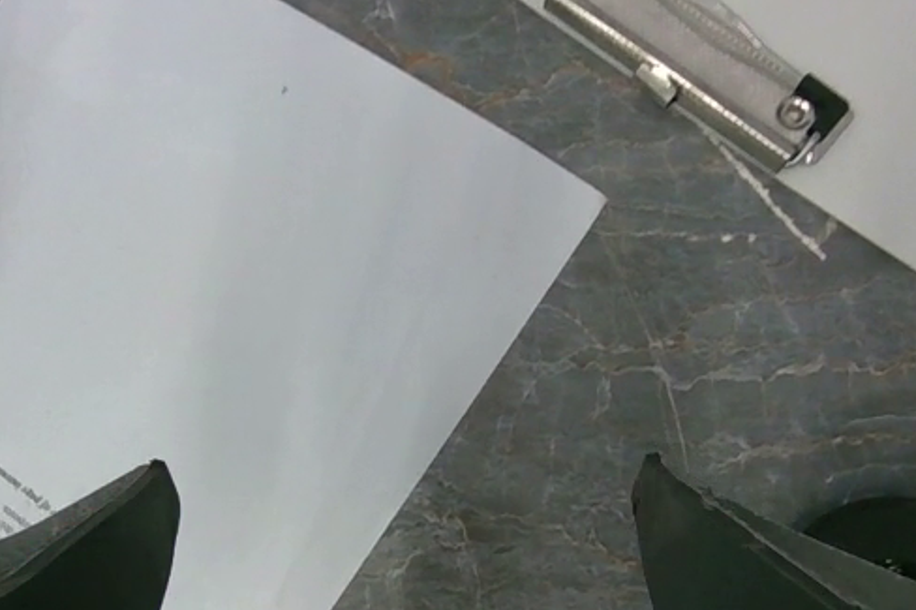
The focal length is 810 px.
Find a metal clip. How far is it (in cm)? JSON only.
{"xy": [667, 30], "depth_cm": 24.6}
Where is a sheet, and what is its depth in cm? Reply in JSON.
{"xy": [198, 254], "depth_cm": 25.6}
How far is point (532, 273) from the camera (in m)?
0.24
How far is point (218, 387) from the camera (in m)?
0.25
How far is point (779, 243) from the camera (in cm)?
23.5
